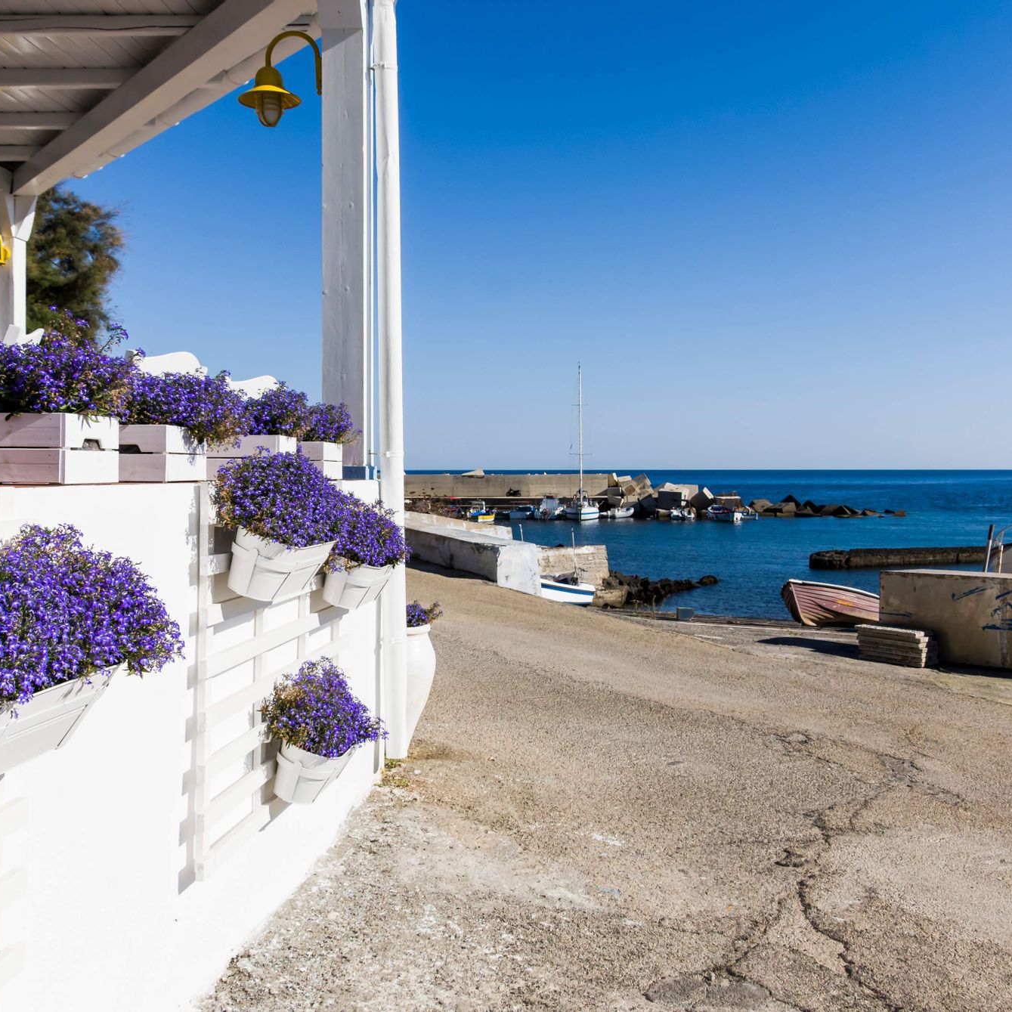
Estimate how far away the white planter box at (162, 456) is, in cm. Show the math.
Edge pixels: (118, 455), (205, 455)
True span ≈ 31.4 cm
Span in pixels = 205 − 118 = 87 px
Focal length ≈ 880 px
Distance = focal length × true span ÷ span in pixels = 880 × 31.4 ÷ 87 = 317.6 cm
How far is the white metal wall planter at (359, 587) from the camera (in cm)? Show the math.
Edge pixels: (324, 585), (394, 571)
True span ≈ 35.8 cm
Span in pixels = √((394 − 324)² + (585 − 571)²) = 71 px
Distance = focal length × true span ÷ span in pixels = 880 × 35.8 ÷ 71 = 443.7 cm
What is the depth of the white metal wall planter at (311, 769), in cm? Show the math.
Edge pixels: (279, 749), (359, 749)
True span ≈ 36.3 cm
Span in pixels = 359 − 279 = 80 px
Distance = focal length × true span ÷ span in pixels = 880 × 36.3 ÷ 80 = 399.3 cm
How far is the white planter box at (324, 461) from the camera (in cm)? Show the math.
Edge pixels: (299, 450), (343, 450)
True span ≈ 22.1 cm
Span in pixels = 343 − 299 = 44 px
Distance = focal length × true span ÷ span in pixels = 880 × 22.1 ÷ 44 = 442.0 cm
